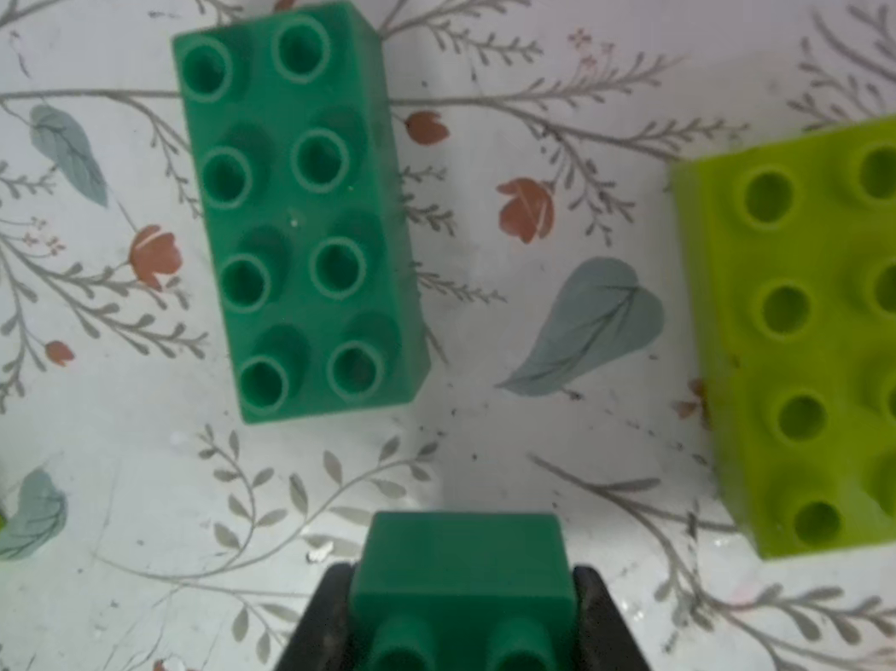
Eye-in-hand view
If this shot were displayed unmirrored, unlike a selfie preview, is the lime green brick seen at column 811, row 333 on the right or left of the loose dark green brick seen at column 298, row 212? Right.
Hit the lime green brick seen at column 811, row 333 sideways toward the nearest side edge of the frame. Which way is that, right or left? Right.
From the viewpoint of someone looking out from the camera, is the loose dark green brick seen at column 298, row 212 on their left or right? Left.
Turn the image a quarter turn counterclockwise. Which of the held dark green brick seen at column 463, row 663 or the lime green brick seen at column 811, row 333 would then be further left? The lime green brick.
